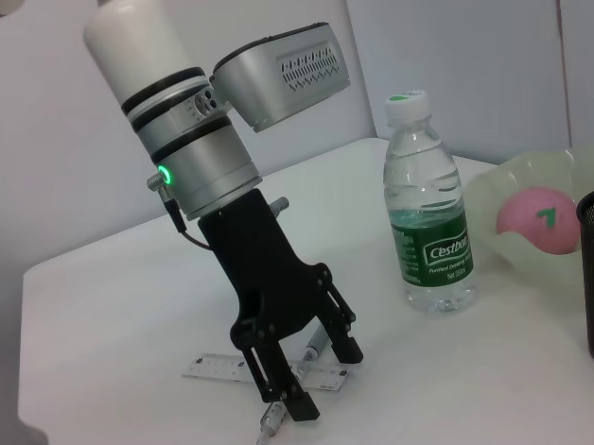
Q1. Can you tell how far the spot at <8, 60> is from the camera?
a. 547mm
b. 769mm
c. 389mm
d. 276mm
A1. b

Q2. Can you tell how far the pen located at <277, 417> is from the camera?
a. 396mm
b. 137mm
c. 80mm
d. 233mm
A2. a

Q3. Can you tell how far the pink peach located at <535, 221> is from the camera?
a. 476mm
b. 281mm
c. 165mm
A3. a

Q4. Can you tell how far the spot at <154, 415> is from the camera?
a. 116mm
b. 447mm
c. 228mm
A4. b

